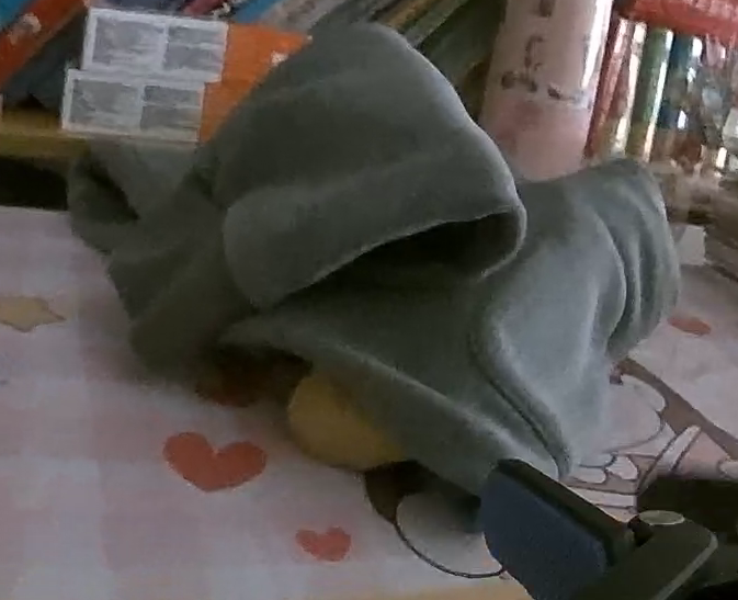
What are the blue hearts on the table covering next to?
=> The hearts on the table covering are red, not blue, and they are near the grey cloth.
So is the grey fleece garment at pixel [384, 261] further from the camera than 0.6 metres, would you say?
=> no
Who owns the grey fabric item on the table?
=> I can't tell from the photo who owns it.
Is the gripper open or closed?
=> I can't tell for sure, because only one finger of the gripper is clearly in view.
